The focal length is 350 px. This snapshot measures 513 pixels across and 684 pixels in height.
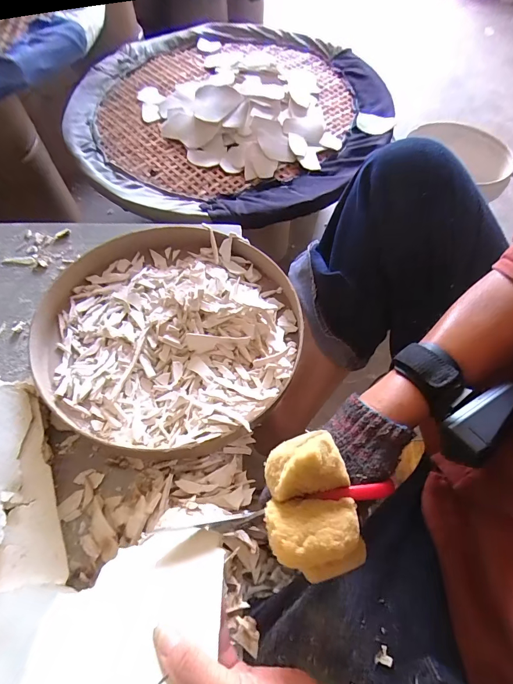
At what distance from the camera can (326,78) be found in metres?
0.967

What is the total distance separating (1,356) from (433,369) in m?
0.473

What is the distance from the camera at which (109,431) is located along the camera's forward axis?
364mm

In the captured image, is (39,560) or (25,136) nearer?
(39,560)

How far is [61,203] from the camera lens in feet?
3.847

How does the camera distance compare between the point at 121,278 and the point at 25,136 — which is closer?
the point at 121,278

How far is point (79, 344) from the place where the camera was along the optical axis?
415mm

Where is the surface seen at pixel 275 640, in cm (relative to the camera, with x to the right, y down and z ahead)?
(2.0, 30.8, 35.9)

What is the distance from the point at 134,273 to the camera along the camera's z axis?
473 mm

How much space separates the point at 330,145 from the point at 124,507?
902 mm

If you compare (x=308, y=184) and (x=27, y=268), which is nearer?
(x=27, y=268)

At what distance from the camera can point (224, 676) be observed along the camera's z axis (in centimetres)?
19.8

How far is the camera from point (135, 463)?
0.366 meters

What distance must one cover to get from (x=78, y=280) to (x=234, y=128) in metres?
0.625

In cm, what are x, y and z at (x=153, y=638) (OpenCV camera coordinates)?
(-6.5, 18.8, 22.1)

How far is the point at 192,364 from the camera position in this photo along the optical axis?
401 mm

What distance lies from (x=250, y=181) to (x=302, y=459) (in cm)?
76.6

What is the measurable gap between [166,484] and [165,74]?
1.245 metres

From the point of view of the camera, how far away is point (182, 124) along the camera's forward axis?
88.9cm

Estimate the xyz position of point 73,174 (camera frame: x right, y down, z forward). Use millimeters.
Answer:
(-641, -588, 1219)

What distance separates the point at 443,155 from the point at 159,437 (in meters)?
0.419

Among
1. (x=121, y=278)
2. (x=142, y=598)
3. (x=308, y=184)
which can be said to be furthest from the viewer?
(x=308, y=184)

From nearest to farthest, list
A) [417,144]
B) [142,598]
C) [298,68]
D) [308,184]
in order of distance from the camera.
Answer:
[142,598]
[417,144]
[308,184]
[298,68]
